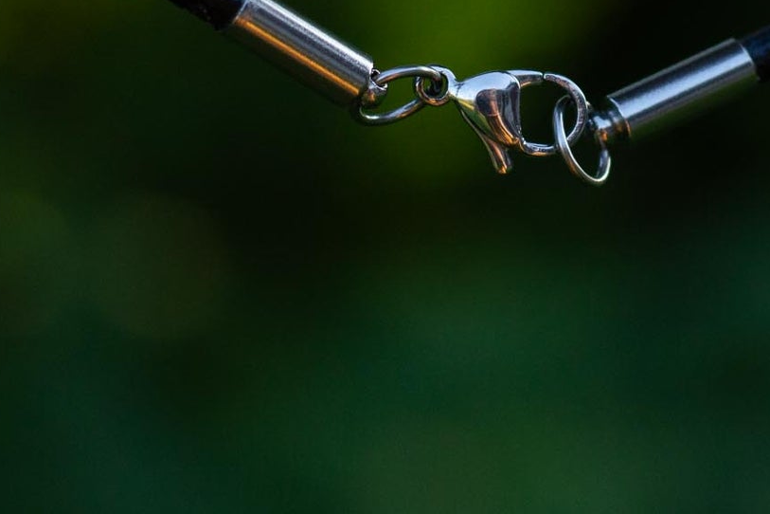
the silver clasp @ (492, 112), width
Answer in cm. about 0.7 cm
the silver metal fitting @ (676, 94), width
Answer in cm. about 0.4 cm
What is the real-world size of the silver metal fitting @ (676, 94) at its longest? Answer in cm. about 1.2 cm
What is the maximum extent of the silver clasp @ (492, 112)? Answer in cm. about 1.8 cm
